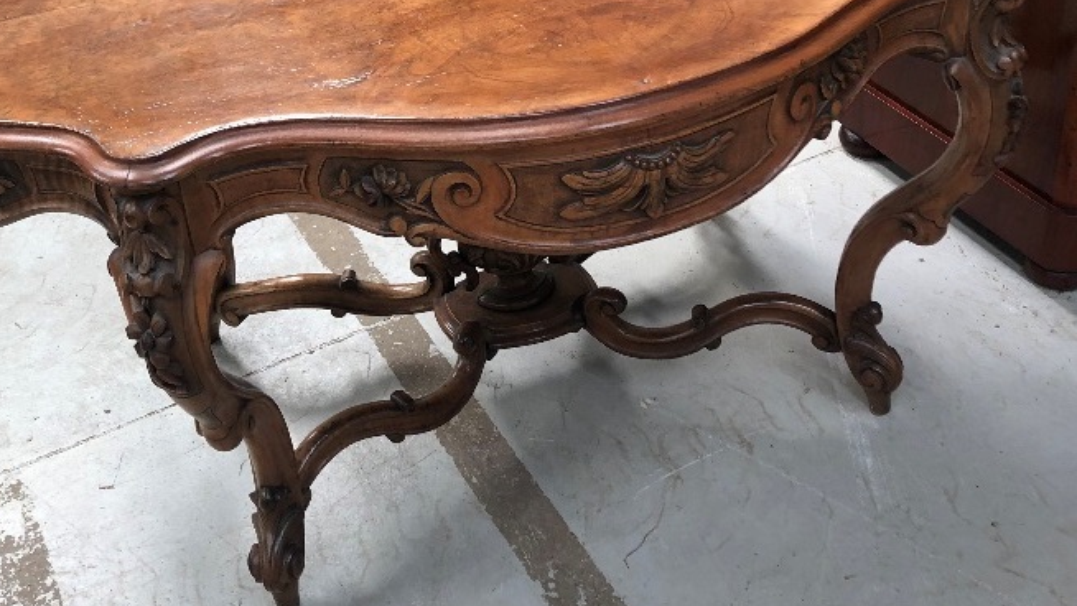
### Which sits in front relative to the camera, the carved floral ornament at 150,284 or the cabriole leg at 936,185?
the carved floral ornament

